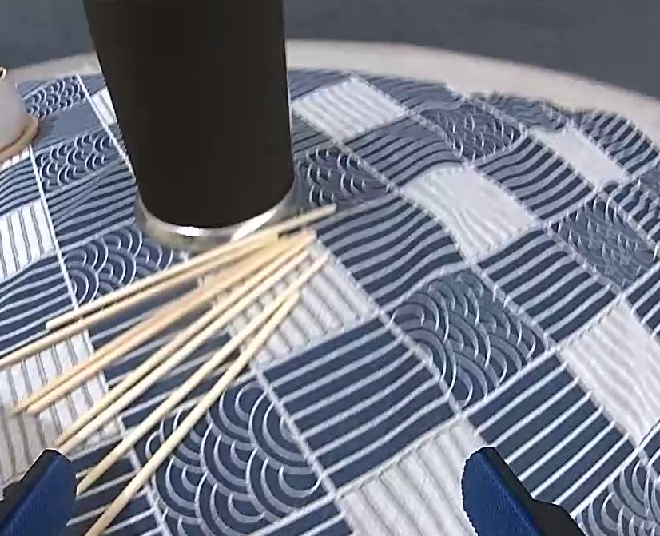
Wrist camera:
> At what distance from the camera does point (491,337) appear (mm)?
263 mm.
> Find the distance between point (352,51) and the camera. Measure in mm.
513 mm.
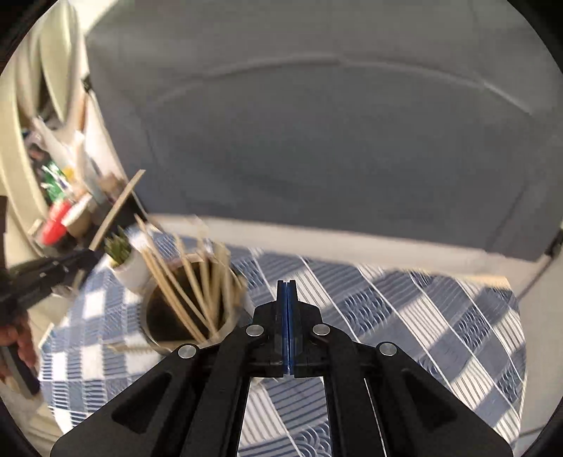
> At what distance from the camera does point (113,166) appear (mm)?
495 mm.
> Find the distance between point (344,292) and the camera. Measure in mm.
330 mm.
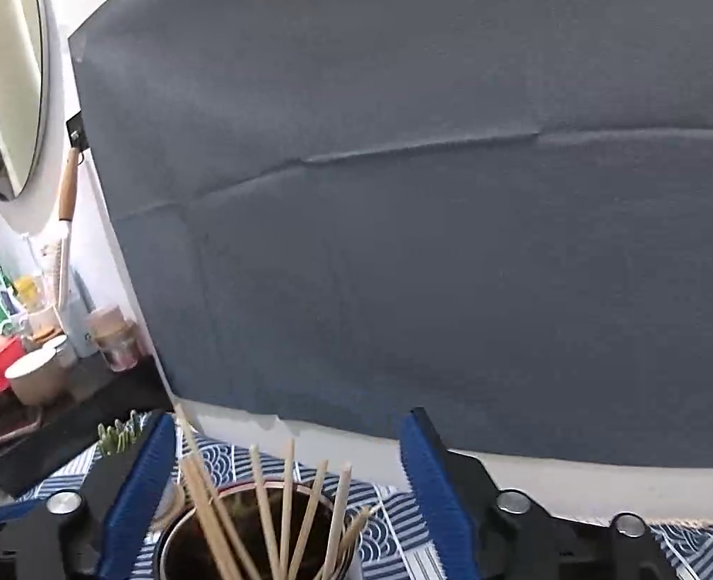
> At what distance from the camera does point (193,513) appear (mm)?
209 mm.
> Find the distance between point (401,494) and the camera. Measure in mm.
406 mm.
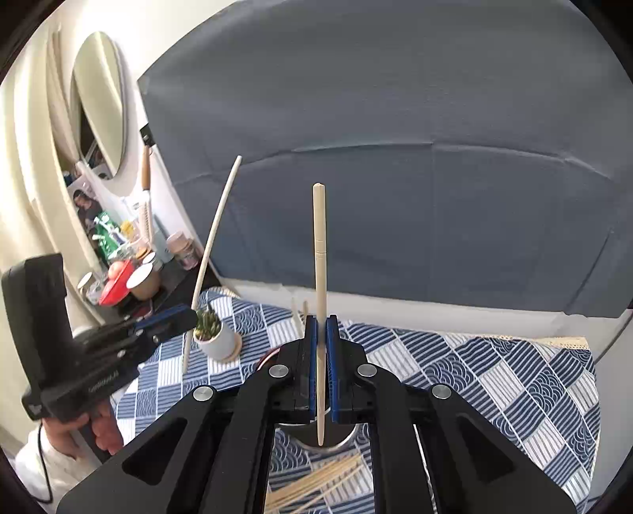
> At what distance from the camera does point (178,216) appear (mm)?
610 mm.
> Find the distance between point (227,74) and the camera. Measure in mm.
297 mm.
